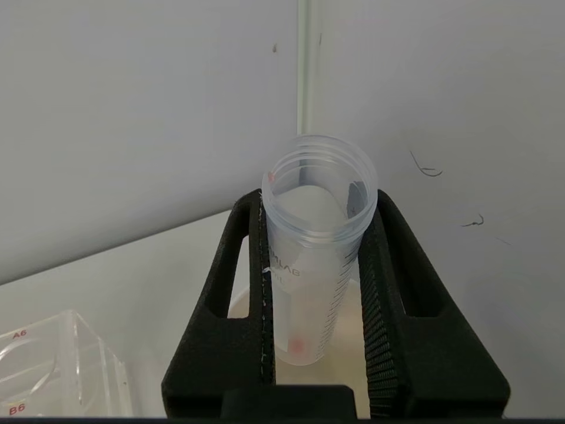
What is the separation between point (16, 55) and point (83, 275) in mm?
158

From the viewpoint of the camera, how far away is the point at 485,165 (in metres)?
0.174

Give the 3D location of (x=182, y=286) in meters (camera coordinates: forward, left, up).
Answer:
(0.284, 0.075, -0.055)

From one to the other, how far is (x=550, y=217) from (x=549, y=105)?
4.5 centimetres

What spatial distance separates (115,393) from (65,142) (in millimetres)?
161

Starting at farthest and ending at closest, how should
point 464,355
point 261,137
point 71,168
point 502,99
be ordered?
point 261,137 > point 71,168 > point 502,99 > point 464,355

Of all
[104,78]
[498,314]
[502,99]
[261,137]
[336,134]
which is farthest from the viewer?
[261,137]

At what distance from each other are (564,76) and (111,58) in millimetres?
227

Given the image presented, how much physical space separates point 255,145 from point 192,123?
0.200ft

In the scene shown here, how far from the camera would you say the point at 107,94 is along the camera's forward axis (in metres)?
0.242

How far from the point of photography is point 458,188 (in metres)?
0.196

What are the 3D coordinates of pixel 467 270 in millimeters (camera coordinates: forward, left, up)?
(210, -101, -32)

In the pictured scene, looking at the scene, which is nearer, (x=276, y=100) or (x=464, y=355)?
(x=464, y=355)

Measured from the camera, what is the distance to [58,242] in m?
0.299

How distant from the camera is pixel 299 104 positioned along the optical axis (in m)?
0.321

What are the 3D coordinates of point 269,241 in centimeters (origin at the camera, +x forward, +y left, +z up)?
(11.7, 0.4, -0.9)

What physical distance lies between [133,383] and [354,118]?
0.226 metres

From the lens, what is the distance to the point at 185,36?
24.0 centimetres

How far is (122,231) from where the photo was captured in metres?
0.320

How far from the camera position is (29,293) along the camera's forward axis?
0.920 feet

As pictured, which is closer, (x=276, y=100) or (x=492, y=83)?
(x=492, y=83)

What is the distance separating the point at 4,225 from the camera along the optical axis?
270 mm
